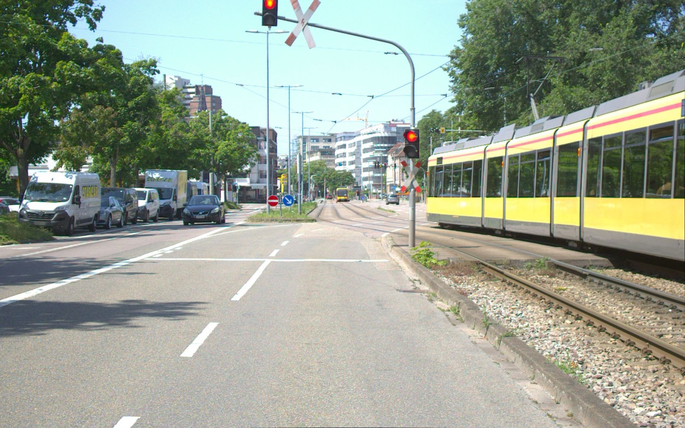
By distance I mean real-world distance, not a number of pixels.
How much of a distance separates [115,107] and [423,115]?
117 ft

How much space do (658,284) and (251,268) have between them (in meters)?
8.29

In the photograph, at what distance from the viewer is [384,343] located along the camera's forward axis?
41.8ft

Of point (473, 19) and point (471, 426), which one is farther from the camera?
point (473, 19)

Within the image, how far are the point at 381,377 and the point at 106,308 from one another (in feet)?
21.4

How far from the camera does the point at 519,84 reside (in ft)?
251

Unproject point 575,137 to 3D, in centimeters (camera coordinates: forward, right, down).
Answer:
(2922, 562, -173)

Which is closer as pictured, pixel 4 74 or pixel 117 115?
pixel 4 74

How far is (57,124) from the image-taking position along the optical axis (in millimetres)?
50640

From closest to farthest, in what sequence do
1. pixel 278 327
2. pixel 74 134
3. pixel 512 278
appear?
1. pixel 278 327
2. pixel 512 278
3. pixel 74 134

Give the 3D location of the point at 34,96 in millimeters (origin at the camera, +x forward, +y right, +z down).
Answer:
(52453, -13126, -4827)

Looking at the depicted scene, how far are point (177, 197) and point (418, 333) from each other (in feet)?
206

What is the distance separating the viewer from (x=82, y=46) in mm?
49432

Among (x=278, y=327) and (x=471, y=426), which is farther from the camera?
(x=278, y=327)

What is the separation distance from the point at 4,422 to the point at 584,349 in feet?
20.1

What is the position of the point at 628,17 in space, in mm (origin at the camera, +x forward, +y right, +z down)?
(73456, 17291, -11497)

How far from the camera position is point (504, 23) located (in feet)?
235

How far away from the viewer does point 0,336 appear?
42.0 feet

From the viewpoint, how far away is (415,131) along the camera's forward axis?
1207 inches

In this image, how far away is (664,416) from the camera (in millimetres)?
8602

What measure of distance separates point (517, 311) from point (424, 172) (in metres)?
14.9

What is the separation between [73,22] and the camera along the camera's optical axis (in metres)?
52.3

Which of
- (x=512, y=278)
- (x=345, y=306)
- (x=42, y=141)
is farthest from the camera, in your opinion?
(x=42, y=141)
